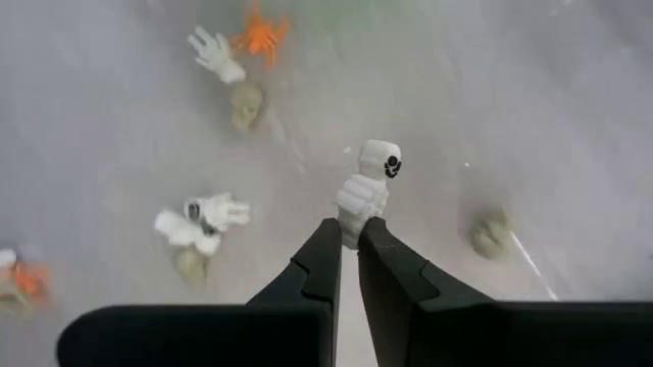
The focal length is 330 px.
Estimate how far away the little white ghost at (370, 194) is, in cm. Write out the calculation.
Real size ≈ 1.5 cm
Opposite edges: (346, 181), (385, 203)
Size in pixels = √((385 - 346)² + (203 - 181)²) = 45 px
Distance = focal length × real size / size in pixels = 330 × 1.5 / 45 = 11.0 cm
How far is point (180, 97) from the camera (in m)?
0.18
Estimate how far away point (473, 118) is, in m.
0.15
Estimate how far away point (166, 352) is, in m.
0.04
